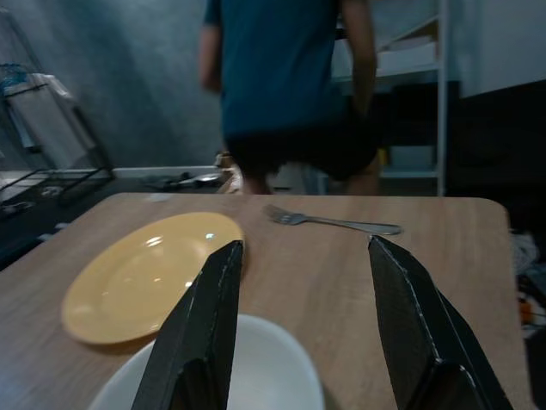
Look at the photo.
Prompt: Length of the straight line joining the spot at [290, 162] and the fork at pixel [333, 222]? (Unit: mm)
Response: 615mm

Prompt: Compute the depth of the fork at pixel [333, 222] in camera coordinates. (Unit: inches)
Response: 17.2in

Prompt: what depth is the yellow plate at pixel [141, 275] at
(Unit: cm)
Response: 44.1cm

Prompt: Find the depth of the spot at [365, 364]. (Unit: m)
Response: 0.270m

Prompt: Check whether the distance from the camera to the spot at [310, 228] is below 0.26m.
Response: No

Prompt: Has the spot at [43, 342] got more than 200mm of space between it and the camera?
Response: Yes

